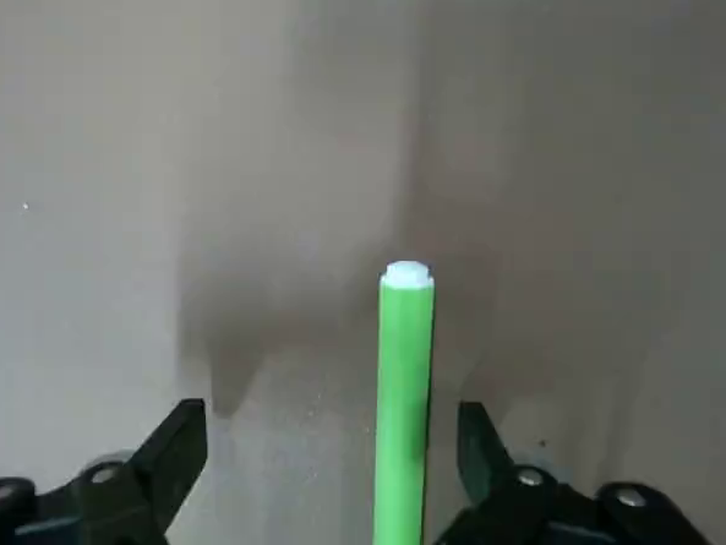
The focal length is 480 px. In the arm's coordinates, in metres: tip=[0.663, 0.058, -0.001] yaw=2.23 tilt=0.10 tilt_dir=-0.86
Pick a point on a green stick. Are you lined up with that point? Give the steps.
Green stick: at (404, 399)
Going straight down, the gripper lands at: (334, 411)
Gap right in the image ≈ 0.024 m
Gap up in the image ≈ 0.008 m
Image right, in the arm's axes = (cos(yaw), sin(yaw)) = (cos(2.23), sin(2.23)) = (-0.612, 0.790)
Image up, in the arm's axes = (-sin(yaw), cos(yaw)) = (-0.790, -0.612)
Move = gap right × image right + gap up × image up = 0.024 × (-0.612, 0.790) + 0.008 × (-0.790, -0.612) = (-0.021, 0.014) m
Goal = tip + move = (0.663, 0.058) + (-0.021, 0.014) = (0.642, 0.072) m
Distance to move = √((-0.021)² + 0.014²) = 0.025 m
Lined up (within 0.02 m)? 0.025 ≥ 0.02, so no
